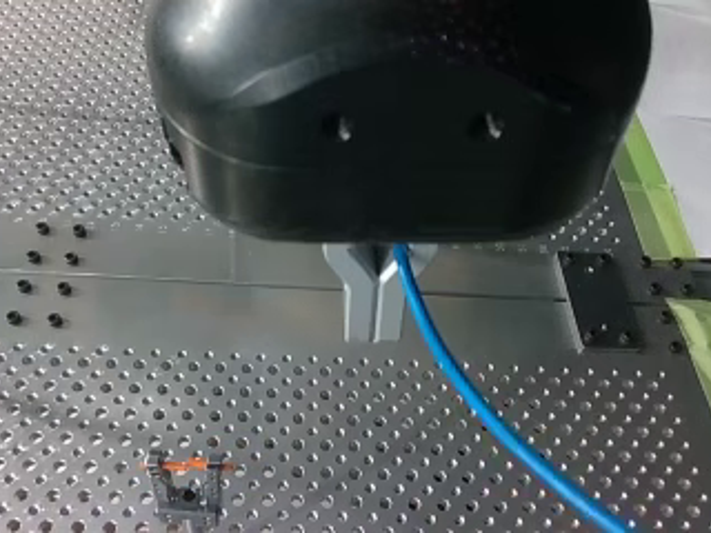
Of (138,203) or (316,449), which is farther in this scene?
(138,203)

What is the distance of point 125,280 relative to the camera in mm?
540

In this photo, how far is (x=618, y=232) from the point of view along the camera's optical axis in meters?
0.649

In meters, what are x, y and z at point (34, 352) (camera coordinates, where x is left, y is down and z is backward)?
(0.238, 0.063, -0.490)

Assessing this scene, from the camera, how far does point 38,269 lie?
1.758 ft

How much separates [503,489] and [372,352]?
0.452ft

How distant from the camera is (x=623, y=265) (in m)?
0.622

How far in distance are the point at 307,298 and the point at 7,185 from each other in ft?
0.942

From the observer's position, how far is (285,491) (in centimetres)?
45.1

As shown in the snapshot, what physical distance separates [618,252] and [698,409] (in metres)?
0.157

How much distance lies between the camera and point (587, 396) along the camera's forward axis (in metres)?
0.532

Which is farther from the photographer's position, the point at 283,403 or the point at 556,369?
the point at 556,369

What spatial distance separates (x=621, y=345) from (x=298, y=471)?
11.26 inches

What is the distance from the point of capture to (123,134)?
64.4 centimetres

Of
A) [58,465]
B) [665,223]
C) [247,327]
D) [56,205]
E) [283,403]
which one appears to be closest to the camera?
[58,465]

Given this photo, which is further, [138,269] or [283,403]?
[138,269]

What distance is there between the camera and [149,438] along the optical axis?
46.0 centimetres

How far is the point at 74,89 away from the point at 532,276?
48.0 centimetres

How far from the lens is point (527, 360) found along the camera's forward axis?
543 mm

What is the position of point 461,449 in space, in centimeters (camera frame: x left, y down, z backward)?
(-7.6, 13.3, -49.0)

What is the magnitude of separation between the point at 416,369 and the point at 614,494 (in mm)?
162

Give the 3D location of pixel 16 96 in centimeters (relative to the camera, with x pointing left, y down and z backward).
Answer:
(33.3, -16.7, -65.6)

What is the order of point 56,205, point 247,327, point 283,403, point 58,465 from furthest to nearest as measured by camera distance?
point 56,205 → point 247,327 → point 283,403 → point 58,465
